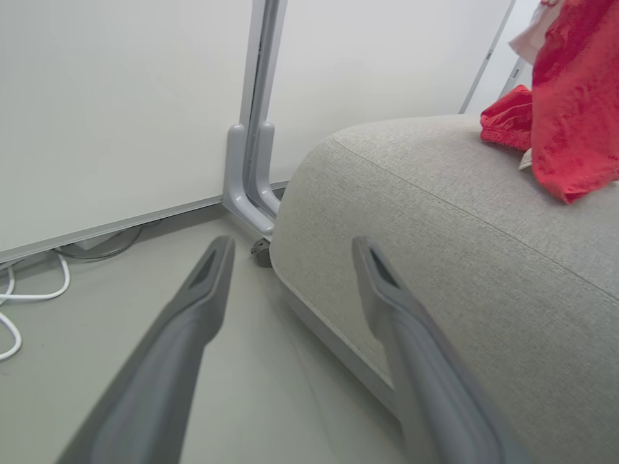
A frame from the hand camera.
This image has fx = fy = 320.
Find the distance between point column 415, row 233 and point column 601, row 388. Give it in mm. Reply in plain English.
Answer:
Measured point to point, point column 415, row 233 and point column 601, row 388 are 181 mm apart.
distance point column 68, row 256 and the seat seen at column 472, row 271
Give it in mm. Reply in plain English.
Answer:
distance from point column 68, row 256 to the seat seen at column 472, row 271 is roughly 653 mm
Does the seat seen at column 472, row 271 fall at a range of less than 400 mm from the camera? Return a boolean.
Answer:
true
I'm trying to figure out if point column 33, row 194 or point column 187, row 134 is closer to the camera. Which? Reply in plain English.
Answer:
Between point column 187, row 134 and point column 33, row 194, the nearer to the camera turns out to be point column 33, row 194.
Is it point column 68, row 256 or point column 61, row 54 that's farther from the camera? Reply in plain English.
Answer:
Of point column 68, row 256 and point column 61, row 54, the one farther from the camera is point column 68, row 256.
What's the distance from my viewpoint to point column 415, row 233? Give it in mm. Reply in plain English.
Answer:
Looking through the camera, point column 415, row 233 is about 311 mm away.
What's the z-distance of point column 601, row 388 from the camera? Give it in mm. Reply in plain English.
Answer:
From the viewpoint of this photo, point column 601, row 388 is 229 mm away.
